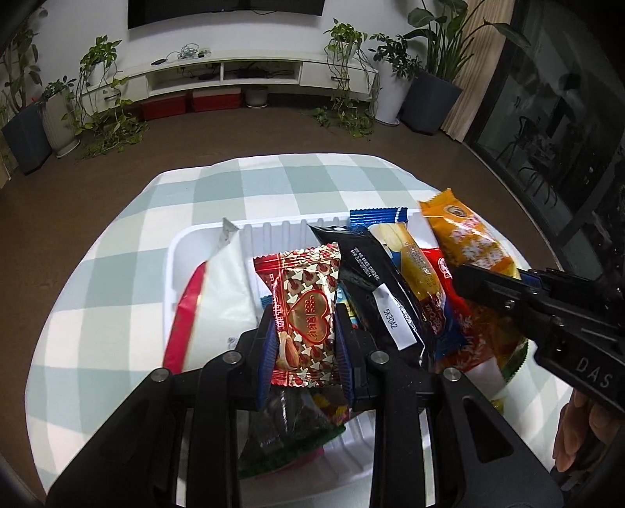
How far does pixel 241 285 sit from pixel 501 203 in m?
2.149

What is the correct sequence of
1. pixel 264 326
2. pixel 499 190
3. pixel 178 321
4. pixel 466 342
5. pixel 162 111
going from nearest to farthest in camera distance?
1. pixel 264 326
2. pixel 178 321
3. pixel 466 342
4. pixel 162 111
5. pixel 499 190

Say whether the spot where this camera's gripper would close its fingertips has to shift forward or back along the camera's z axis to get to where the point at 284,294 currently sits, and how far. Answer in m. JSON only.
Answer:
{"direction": "back", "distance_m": 0.021}

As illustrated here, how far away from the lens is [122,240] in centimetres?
19.5

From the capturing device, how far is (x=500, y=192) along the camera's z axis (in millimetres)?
1592

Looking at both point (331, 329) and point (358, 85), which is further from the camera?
point (358, 85)

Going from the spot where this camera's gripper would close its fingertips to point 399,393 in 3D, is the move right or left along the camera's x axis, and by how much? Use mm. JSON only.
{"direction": "right", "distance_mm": 28}

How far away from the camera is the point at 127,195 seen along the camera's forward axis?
3.016ft

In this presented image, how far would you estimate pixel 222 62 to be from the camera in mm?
1189

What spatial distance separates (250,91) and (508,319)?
1.906m

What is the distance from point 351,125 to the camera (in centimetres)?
154.9

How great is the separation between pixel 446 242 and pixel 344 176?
0.231 metres

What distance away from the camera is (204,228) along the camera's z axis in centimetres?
18.3

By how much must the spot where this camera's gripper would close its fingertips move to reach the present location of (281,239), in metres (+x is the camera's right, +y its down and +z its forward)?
(-0.021, -0.045, 0.073)

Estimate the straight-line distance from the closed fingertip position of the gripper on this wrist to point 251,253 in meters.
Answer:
0.091

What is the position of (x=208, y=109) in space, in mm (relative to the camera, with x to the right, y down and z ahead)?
(-727, -1063, 1473)

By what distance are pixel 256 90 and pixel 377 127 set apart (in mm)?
979

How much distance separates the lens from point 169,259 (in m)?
0.161

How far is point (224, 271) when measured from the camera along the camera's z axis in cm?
14.7

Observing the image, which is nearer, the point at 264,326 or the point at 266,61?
the point at 264,326

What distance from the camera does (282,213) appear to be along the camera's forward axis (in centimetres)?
25.2

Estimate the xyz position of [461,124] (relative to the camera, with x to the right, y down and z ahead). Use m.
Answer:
(1.591, -1.302, 1.843)

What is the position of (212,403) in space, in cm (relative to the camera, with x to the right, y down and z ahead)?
(-2.6, 4.3, 5.5)

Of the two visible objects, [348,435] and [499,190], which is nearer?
[348,435]

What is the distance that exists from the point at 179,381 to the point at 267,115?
1.802 m

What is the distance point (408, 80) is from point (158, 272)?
2092mm

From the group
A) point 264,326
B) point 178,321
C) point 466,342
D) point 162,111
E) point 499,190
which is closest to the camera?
point 264,326
